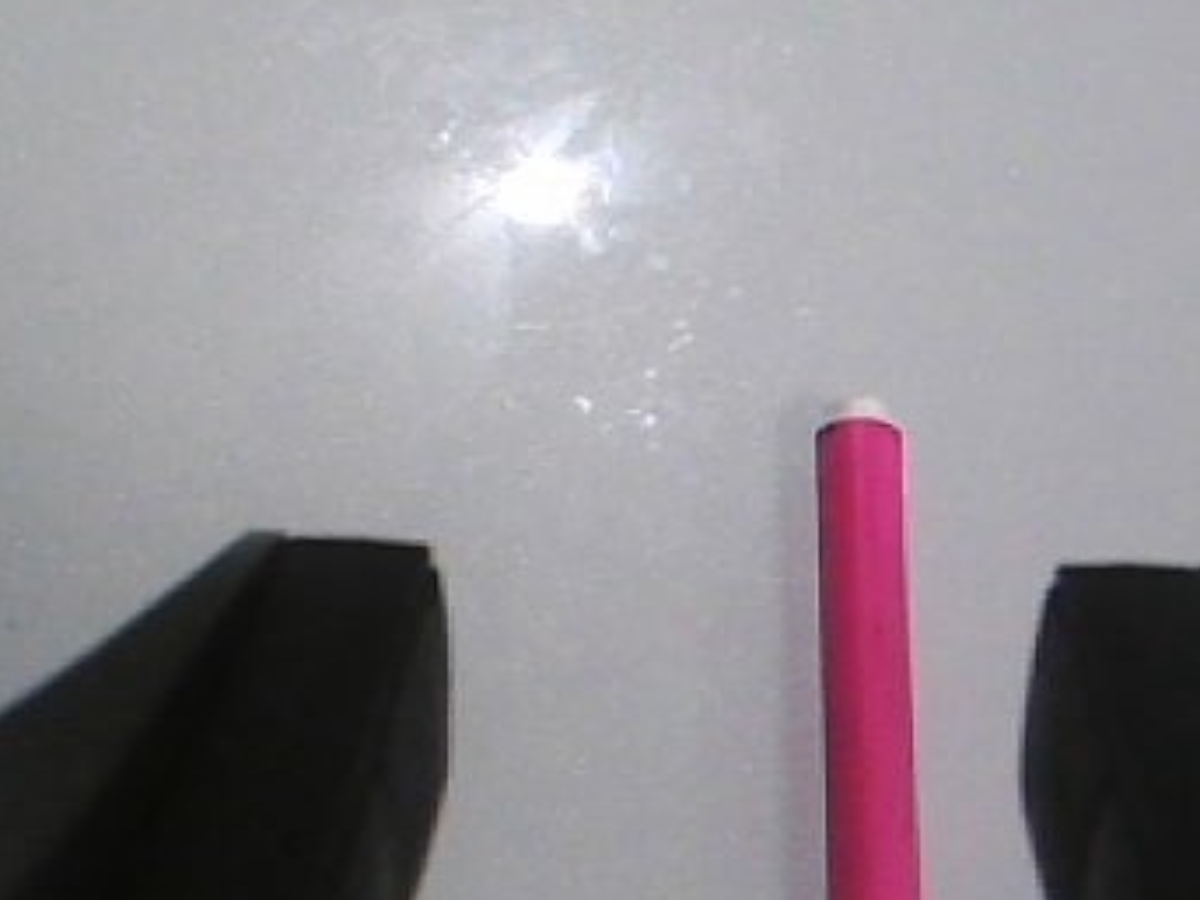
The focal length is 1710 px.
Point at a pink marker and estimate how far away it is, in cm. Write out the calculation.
Position in the image: (869, 705)
Edges: (825, 792), (916, 789)
Span in pixels = √((916 - 825)² + (792 - 789)²) = 91 px
True span ≈ 1.5 cm
Depth = focal length × true span / span in pixels = 1710 × 1.5 / 91 = 28.2 cm
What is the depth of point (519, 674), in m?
0.302
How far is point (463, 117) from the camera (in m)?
0.348
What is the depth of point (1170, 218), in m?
0.341
